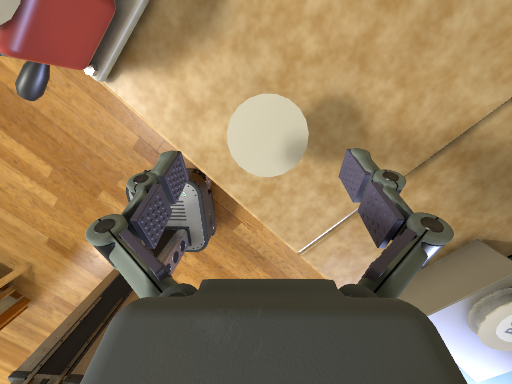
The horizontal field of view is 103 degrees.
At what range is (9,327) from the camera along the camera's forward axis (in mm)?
2018

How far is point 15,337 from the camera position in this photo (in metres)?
2.079

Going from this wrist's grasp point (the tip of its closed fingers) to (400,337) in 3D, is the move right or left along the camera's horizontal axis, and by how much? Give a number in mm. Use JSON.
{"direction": "right", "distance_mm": 25}

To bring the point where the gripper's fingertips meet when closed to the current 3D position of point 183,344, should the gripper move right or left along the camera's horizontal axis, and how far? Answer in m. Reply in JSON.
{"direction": "left", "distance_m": 0.020}

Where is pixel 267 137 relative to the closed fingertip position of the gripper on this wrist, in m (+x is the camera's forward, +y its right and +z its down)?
(0.059, 0.006, -0.034)

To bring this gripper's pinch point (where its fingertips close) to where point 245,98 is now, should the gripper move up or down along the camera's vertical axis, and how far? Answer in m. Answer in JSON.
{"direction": "up", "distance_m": 0.098}

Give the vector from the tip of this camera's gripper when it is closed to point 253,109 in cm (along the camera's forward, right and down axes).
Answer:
(5.0, -0.7, -5.7)

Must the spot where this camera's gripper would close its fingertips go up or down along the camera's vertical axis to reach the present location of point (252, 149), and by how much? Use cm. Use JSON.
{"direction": "up", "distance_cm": 2.3}

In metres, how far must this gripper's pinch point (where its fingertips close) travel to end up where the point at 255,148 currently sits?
0.069

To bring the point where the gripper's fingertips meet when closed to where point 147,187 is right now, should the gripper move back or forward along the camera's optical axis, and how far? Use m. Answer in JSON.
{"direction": "back", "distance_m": 0.034}

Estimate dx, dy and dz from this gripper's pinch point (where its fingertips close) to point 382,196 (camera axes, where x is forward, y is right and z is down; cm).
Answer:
(-4.3, 5.5, 2.2)

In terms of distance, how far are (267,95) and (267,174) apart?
0.075m

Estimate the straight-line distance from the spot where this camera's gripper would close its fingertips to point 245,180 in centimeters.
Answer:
15.9

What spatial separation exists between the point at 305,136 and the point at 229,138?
7.4 centimetres

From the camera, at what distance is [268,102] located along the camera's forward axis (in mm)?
186

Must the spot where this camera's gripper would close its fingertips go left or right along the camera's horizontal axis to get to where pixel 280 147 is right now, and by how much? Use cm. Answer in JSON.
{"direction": "right", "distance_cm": 1.9}

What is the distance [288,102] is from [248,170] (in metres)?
0.075

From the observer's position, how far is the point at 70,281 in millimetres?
1713

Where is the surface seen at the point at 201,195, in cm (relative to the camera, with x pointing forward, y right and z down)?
(105.8, -28.5, 1.8)

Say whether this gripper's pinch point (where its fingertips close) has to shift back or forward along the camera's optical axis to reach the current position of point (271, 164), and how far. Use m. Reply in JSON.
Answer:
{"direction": "forward", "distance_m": 0.070}
